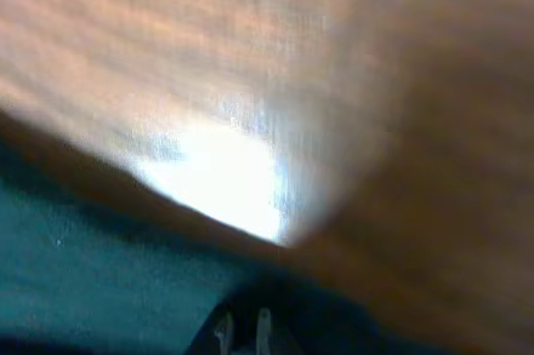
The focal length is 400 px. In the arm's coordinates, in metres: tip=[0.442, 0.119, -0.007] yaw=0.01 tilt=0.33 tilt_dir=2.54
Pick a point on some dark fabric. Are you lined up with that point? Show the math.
Dark fabric: pixel (39, 302)
Going straight down, the gripper lands at: (246, 333)
Gap right in the picture ≈ -0.064 m
Gap up in the picture ≈ -0.003 m
Picture right, in the arm's axes = (cos(yaw), sin(yaw)) = (cos(0.01), sin(0.01)) = (1.000, 0.010)
Picture up, in the arm's axes = (-sin(yaw), cos(yaw)) = (-0.010, 1.000)
Move = gap right · picture right + gap up · picture up = -0.064 · (1.000, 0.010) + (-0.003) · (-0.010, 1.000) = (-0.064, -0.004) m
New position = tip + move = (0.442, 0.119) + (-0.064, -0.004) = (0.378, 0.115) m
Distance to move = √((-0.064)² + (-0.004)²) = 0.064 m
Lined up (within 0.02 m)? 0.064 ≥ 0.02, so no
